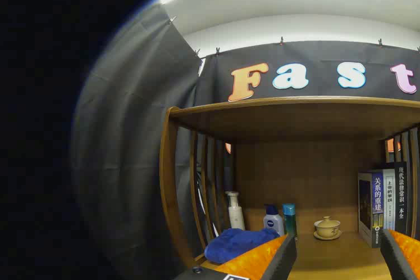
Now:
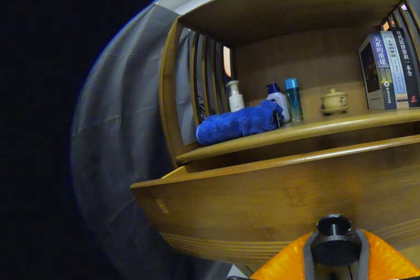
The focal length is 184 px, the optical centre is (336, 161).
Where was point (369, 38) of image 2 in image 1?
[370, 177]
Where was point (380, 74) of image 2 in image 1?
[373, 218]
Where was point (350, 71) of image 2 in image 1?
[347, 193]
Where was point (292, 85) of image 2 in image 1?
[289, 211]
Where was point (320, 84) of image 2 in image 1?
[317, 206]
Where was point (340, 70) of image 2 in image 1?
[337, 191]
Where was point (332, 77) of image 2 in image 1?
[328, 198]
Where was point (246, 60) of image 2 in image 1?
[245, 163]
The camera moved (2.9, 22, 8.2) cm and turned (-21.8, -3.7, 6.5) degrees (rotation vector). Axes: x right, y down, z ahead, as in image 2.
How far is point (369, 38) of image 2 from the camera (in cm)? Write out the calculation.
Same point in image 1: (370, 177)
Lens distortion: too large to triangulate
Depth by eye: about 36.6 cm
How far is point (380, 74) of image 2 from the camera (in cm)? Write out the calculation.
Same point in image 1: (373, 218)
Lens distortion: too large to triangulate
Depth by eye: about 38.9 cm
